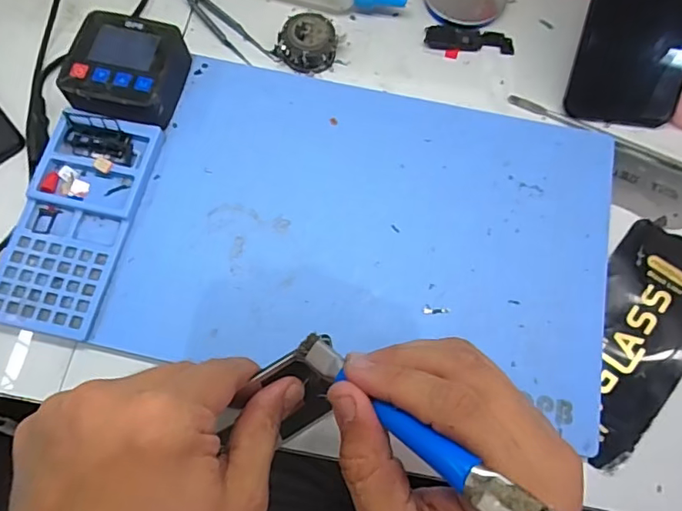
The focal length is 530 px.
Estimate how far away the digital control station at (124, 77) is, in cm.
37.4
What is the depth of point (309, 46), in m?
0.39
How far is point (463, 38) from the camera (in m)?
0.41
